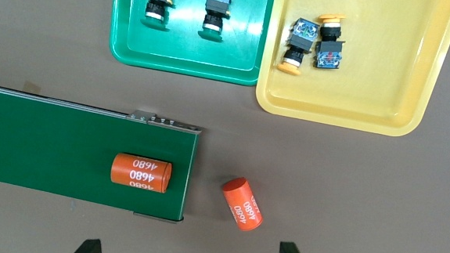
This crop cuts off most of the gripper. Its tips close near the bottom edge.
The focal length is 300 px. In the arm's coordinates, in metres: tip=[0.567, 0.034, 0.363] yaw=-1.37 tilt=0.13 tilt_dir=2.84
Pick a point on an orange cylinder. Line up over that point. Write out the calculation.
Orange cylinder: pixel (131, 171)
Spot straight below the gripper: (218, 125)
Error right in the image: about -0.126 m
Error up in the image: about -0.052 m
Image right, in the arm's axes = (cos(yaw), sin(yaw)) = (cos(-1.37), sin(-1.37)) = (0.199, -0.980)
Image up, in the arm's axes = (-sin(yaw), cos(yaw)) = (0.980, 0.199)
Move = error right * image right + error up * image up = -0.126 * (0.199, -0.980) + (-0.052) * (0.980, 0.199) = (-0.076, 0.113) m
New position = tip + move = (0.567, 0.034) + (-0.076, 0.113) = (0.491, 0.147) m
Length of the move = sqrt((-0.076)^2 + 0.113^2) = 0.136 m
Already lined up (within 0.02 m)? 0.136 >= 0.02, so no
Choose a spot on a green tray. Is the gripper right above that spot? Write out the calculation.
Green tray: pixel (177, 49)
Spot straight below the gripper: (218, 125)
Error right in the image: about -0.065 m
Error up in the image: about 0.126 m
Image right, in the arm's axes = (cos(yaw), sin(yaw)) = (cos(-1.37), sin(-1.37)) = (0.199, -0.980)
Image up, in the arm's axes = (-sin(yaw), cos(yaw)) = (0.980, 0.199)
Move = error right * image right + error up * image up = -0.065 * (0.199, -0.980) + 0.126 * (0.980, 0.199) = (0.111, 0.089) m
New position = tip + move = (0.567, 0.034) + (0.111, 0.089) = (0.678, 0.123) m
Length of the move = sqrt(0.111^2 + 0.089^2) = 0.142 m
Lined up (within 0.02 m)? 0.142 >= 0.02, so no
